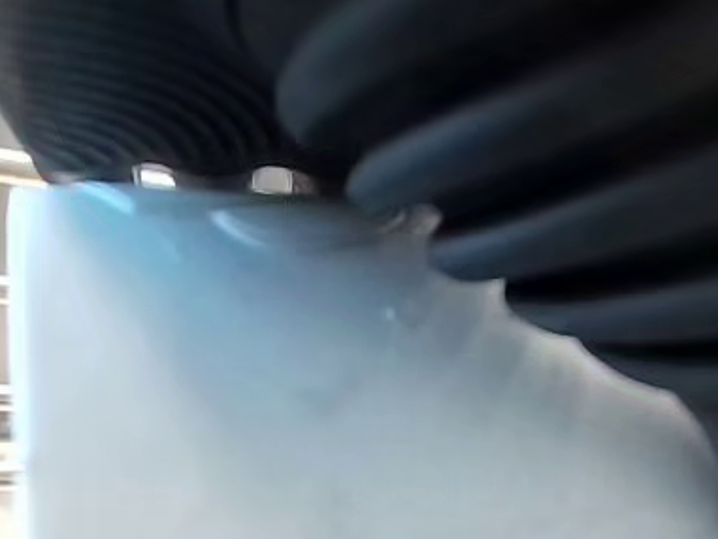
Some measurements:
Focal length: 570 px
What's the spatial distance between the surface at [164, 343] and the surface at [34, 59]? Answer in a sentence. They're about 35 mm apart.
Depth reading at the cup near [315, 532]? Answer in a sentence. It's about 69 mm away.
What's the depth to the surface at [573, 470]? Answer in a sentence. It's 78 mm away.
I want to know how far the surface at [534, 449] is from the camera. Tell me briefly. Maybe 78 mm.
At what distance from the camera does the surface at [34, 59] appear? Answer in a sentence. The surface at [34, 59] sits about 62 mm away.
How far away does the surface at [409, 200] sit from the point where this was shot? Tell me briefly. Around 67 mm.
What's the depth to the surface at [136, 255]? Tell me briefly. Somewhere near 72 mm.
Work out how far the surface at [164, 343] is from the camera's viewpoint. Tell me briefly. Depth: 71 mm.
